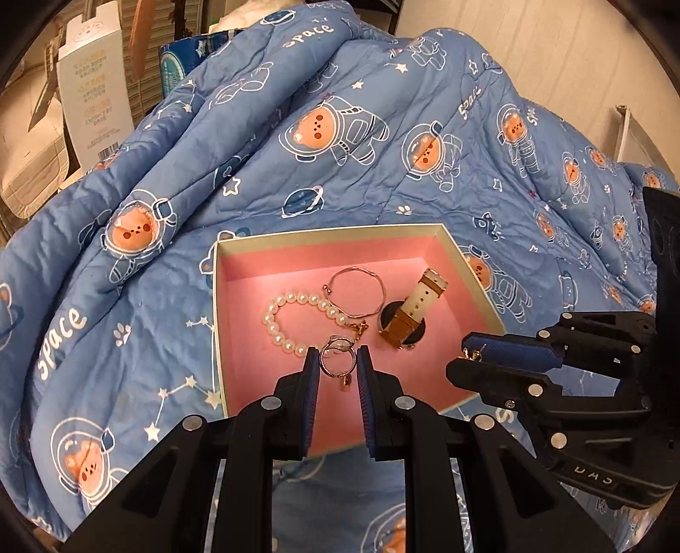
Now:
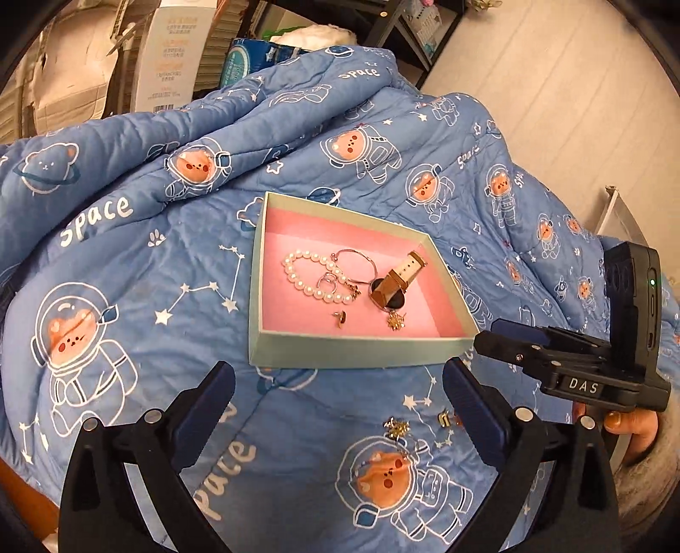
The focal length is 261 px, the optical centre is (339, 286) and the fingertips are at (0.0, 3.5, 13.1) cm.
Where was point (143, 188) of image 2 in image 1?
[87, 287]
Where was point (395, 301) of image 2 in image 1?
[411, 338]
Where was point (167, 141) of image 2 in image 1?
[95, 215]
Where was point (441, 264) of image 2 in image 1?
[462, 262]
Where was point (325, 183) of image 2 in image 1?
[300, 184]
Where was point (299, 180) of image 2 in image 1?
[266, 192]
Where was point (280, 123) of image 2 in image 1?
[217, 134]
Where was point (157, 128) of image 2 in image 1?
[77, 210]
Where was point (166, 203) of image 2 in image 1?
[120, 286]
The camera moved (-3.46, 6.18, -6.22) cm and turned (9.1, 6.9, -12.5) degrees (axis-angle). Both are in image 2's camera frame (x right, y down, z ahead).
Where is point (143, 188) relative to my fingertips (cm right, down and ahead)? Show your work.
Match in image 1: (87, 287)
Lens distortion: too large to triangulate
Depth by eye: about 17.1 cm
Right of the camera: about -17.4 cm
Down from the camera: about -8.7 cm
Offset = (right, down, depth) - fingertips = (-17.4, -8.7, 17.1) - (0.0, 3.5, 13.1) = (-17.4, -12.2, 4.0) cm
If I closed now, would that point be between the fingertips? no
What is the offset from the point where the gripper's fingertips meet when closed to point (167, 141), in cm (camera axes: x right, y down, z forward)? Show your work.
Match in image 1: (95, 215)
Lens distortion: too large to triangulate
Depth by eye: about 18.9 cm
Right of the camera: about -17.3 cm
Down from the camera: about -14.6 cm
Offset = (right, down, depth) - fingertips = (-17.3, -14.6, 18.9) - (0.0, 3.5, 13.1) = (-17.3, -18.1, 5.8) cm
If I closed now, would that point be between the fingertips? no
